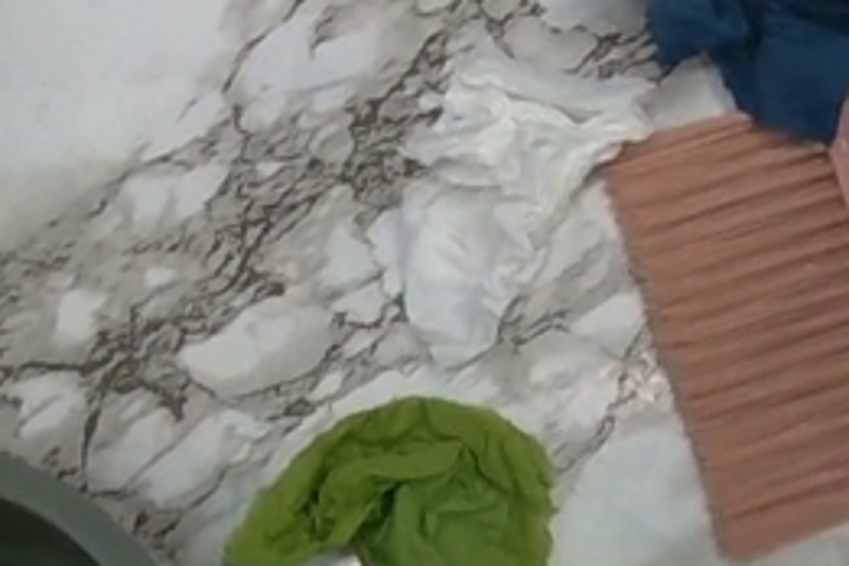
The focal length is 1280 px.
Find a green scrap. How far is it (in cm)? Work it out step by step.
Location: (431, 486)
Edge pixels: (291, 464), (548, 558)
Apparent span = sqrt((548 - 291)^2 + (558 - 464)^2) = 274 px
Physical span: about 7.0 cm
Distance from the camera = focal length * physical span / apparent span = 1280 * 7.0 / 274 = 32.7 cm
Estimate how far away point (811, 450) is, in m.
0.35
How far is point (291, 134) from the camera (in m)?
0.35
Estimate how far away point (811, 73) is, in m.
0.34
